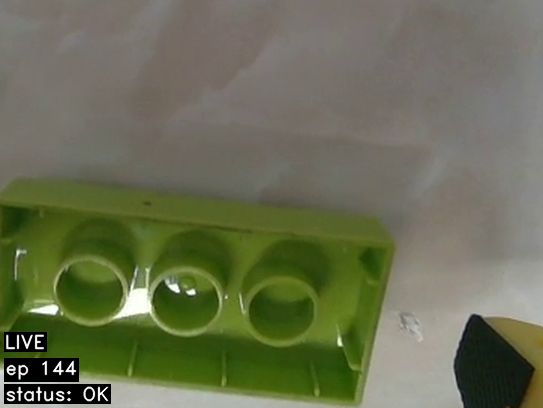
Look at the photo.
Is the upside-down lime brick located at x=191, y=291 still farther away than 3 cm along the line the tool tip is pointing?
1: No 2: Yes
1
